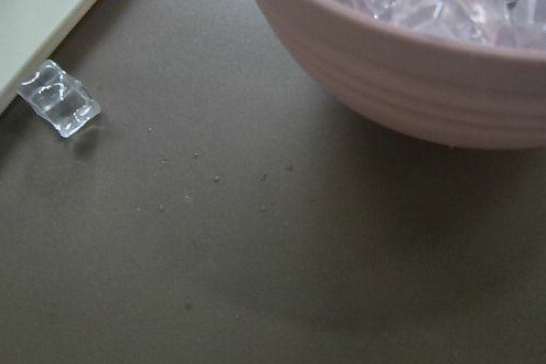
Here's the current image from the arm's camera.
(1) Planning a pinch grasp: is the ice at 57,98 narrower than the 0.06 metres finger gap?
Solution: yes
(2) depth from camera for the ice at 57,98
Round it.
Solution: 23 centimetres
